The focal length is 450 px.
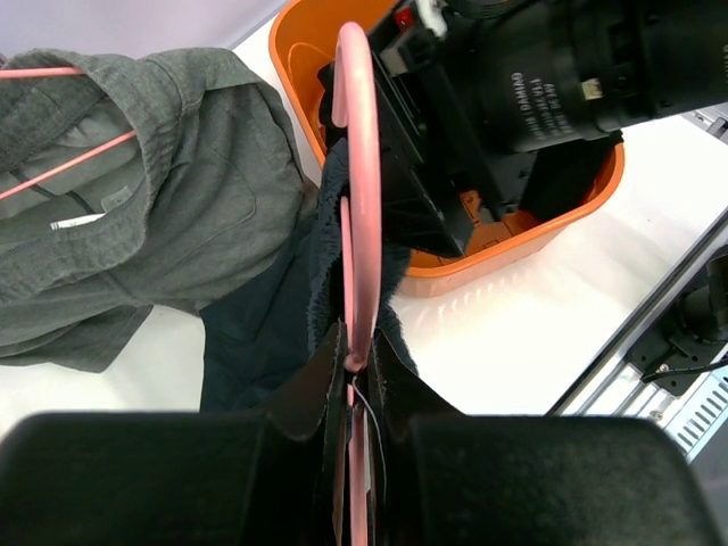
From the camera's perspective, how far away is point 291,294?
1.830 feet

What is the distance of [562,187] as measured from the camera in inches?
19.12

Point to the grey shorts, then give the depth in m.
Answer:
[171, 171], 0.361 m

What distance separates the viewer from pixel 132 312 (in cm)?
58.7

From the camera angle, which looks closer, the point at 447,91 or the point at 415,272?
the point at 447,91

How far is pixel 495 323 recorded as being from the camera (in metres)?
0.546

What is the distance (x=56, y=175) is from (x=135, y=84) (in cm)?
13.2

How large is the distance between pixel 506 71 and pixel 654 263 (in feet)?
1.641

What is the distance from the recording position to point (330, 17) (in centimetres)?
55.1

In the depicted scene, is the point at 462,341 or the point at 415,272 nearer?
the point at 415,272

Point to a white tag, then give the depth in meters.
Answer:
(77, 223), 0.391 meters

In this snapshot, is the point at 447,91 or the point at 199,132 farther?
the point at 199,132

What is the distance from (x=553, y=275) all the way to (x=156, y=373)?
52.2cm

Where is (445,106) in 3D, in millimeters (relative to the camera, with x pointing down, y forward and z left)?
(-64, 166, -30)

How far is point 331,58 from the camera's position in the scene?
602 millimetres

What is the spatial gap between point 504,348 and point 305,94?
41.7 cm

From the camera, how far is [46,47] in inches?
21.71

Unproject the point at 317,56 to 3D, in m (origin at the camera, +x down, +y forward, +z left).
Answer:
(-0.294, 0.588, 0.064)

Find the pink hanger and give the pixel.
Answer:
(362, 171)

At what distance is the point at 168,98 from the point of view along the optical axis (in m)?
0.301
